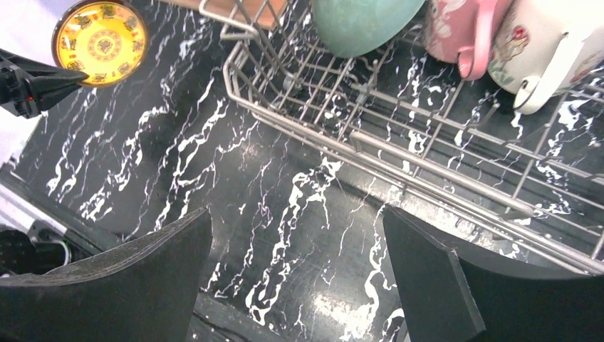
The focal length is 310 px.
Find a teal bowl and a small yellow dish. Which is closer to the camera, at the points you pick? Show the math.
Teal bowl: pixel (357, 24), depth ≈ 35.1 cm
Small yellow dish: pixel (99, 35), depth ≈ 48.8 cm
Depths: 35.1 < 48.8
Answer: teal bowl
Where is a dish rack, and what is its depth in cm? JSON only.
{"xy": [365, 122], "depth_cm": 45.0}
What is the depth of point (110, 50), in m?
0.485
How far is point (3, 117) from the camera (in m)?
0.635
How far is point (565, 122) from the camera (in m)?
0.383
